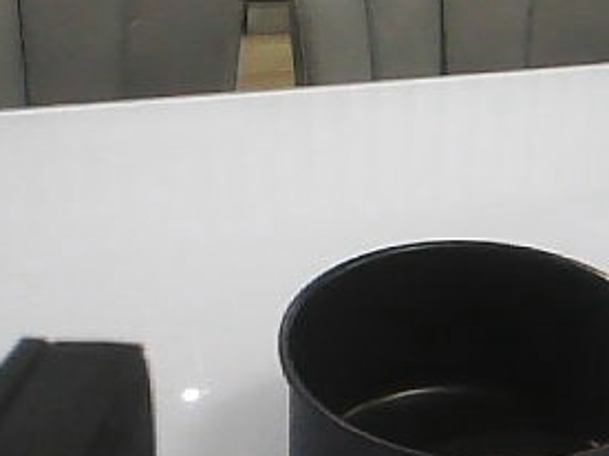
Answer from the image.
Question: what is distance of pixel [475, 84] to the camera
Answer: 0.985 m

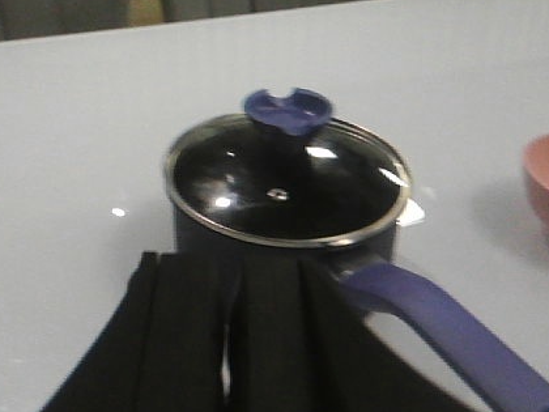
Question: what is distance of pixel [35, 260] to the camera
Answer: 0.490 m

